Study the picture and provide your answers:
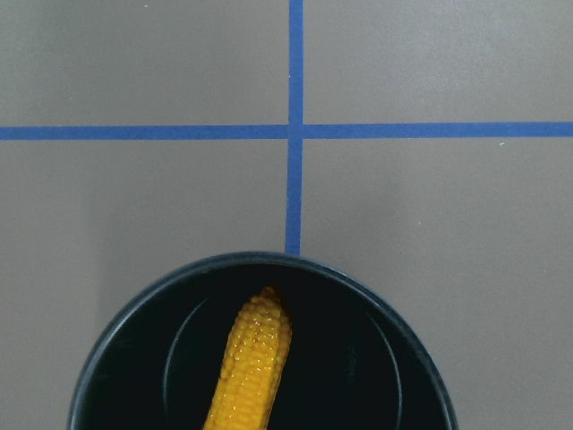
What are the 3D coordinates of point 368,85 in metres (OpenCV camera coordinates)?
(0.055, -0.087, 0.280)

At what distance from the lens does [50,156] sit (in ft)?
0.981

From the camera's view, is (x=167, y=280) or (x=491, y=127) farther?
(x=491, y=127)

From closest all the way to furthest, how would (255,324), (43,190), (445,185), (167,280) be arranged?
(167,280) → (255,324) → (445,185) → (43,190)

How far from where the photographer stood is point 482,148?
0.880 feet

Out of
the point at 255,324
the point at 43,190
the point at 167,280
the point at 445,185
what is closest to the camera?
the point at 167,280

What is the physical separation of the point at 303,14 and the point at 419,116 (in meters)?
0.109

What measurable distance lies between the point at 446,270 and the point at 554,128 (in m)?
0.115

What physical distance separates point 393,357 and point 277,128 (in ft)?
0.546

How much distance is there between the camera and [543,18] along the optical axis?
0.896 ft

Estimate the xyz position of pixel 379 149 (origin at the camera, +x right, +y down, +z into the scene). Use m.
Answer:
(0.062, -0.043, 0.275)

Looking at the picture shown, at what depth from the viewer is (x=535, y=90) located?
0.881ft

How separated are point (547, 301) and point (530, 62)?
0.155 metres

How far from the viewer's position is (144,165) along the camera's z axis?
29.1 centimetres

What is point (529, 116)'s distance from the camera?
26.7 cm

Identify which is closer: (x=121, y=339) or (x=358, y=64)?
(x=121, y=339)

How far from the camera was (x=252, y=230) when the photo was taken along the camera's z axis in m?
0.278

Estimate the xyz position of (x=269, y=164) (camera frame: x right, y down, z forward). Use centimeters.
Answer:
(-1.1, -3.4, 28.2)

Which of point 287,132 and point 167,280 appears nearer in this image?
point 167,280

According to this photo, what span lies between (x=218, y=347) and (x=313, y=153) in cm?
14.2

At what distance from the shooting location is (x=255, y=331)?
234mm

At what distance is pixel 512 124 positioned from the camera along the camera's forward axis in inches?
10.55

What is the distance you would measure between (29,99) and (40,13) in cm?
6.8
